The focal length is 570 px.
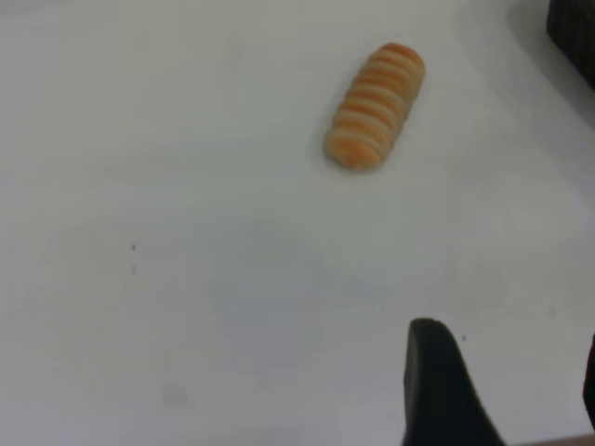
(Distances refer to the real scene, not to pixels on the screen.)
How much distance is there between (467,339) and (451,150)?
19.3cm

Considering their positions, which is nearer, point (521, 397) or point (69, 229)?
point (521, 397)

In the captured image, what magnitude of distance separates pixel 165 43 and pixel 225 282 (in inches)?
11.10

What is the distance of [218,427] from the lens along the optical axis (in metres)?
0.44

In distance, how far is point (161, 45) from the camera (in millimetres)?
609

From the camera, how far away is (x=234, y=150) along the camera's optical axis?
55.6cm

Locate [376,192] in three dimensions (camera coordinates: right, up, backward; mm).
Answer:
(69, 36, -543)

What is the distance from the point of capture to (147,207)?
0.53 m

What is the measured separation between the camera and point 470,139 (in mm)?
574

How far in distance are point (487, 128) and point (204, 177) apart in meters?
0.29

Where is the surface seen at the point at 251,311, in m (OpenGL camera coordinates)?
(-0.045, -0.070, -0.485)

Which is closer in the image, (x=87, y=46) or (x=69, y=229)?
(x=69, y=229)

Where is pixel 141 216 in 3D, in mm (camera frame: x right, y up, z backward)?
(-148, 12, -521)

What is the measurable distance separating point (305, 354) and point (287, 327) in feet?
0.09

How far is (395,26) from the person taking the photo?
63.6cm

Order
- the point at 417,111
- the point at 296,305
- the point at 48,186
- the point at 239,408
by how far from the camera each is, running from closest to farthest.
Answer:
1. the point at 239,408
2. the point at 296,305
3. the point at 48,186
4. the point at 417,111

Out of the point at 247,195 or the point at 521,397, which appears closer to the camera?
the point at 521,397

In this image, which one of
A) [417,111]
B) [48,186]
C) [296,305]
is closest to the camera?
[296,305]

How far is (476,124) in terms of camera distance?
22.96 inches

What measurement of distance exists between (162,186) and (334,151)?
0.17m

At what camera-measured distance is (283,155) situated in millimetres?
557

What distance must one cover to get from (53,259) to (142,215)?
8.4 centimetres

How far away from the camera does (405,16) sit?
0.64m
